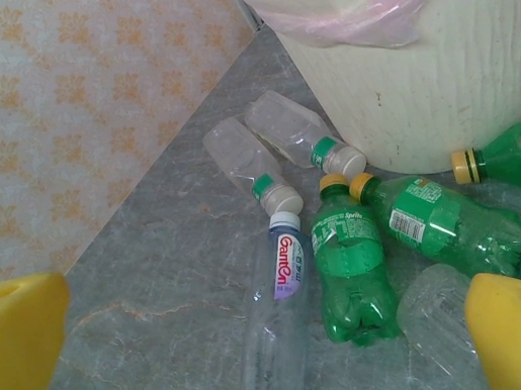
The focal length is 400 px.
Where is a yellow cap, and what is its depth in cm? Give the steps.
Pixel: (360, 180)
Endpoints: (352, 196), (365, 173)
Span in pixels = sqrt((365 - 352)**2 + (196 - 173)**2) = 26 px
True span ~ 2.7 cm
Distance = focal length * true span / span in pixels = 400 * 2.7 / 26 = 41.5 cm
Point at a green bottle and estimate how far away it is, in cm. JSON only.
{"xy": [358, 296], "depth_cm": 30.3}
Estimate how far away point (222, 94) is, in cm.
70.7
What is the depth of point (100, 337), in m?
0.47
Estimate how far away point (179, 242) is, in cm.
51.1
